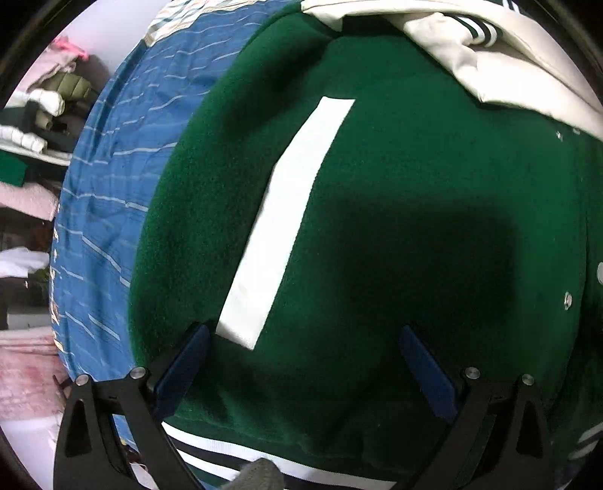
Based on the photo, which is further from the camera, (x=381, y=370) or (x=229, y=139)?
(x=229, y=139)

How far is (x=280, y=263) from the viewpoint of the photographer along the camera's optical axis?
12.8 cm

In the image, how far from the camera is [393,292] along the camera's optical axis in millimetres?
111

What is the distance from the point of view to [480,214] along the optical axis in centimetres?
10.3

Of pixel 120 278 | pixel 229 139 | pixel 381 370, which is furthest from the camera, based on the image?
pixel 120 278

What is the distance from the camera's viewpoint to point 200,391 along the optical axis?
0.111 meters

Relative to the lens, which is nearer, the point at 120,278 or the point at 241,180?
the point at 241,180

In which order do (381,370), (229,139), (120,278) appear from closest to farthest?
(381,370) → (229,139) → (120,278)

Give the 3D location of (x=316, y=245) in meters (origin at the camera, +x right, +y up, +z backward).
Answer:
(0.007, 0.005, -0.125)

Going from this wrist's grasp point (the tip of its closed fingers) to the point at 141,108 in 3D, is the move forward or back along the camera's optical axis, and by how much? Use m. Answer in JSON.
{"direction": "forward", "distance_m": 0.092}

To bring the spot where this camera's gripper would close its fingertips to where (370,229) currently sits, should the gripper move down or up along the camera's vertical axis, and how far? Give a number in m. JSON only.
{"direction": "up", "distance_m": 0.049}

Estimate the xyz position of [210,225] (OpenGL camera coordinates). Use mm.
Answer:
(-53, 17, -125)

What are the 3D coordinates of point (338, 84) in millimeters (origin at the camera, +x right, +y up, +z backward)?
(26, 127, -136)

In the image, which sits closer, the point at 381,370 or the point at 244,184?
the point at 381,370

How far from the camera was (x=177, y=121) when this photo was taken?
0.185m

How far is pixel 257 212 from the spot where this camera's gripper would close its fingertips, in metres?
0.067

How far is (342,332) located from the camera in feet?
0.372

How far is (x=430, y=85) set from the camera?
11.8cm

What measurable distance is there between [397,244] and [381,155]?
0.178ft

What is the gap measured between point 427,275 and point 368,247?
1.39 inches

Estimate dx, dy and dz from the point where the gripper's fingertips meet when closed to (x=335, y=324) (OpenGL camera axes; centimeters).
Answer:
(1.7, 0.0, 1.5)

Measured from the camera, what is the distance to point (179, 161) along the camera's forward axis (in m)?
0.115

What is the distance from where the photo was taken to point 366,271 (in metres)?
0.117

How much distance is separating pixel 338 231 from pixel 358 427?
109 millimetres

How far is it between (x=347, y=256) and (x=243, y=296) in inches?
2.45

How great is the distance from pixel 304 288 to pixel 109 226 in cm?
24.1

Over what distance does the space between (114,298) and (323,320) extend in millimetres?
213
